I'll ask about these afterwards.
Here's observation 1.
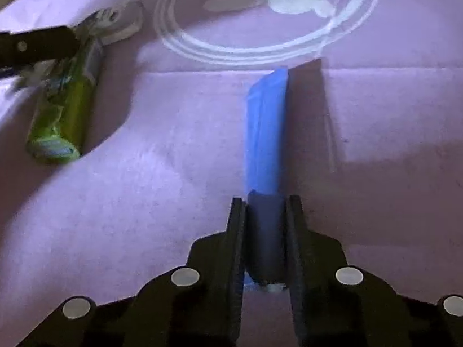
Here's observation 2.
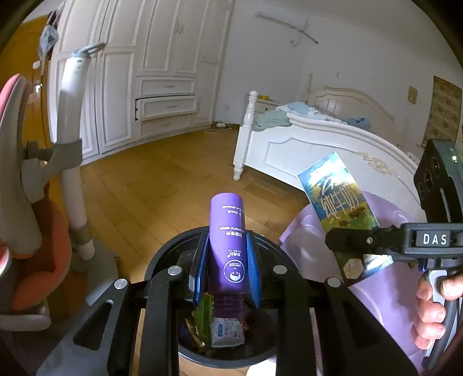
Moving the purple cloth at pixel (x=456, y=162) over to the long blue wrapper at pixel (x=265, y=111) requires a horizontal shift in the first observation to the left.
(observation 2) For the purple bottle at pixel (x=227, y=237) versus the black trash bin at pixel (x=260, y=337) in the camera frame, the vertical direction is up.
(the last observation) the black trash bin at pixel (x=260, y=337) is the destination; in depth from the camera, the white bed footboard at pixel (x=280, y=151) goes closer
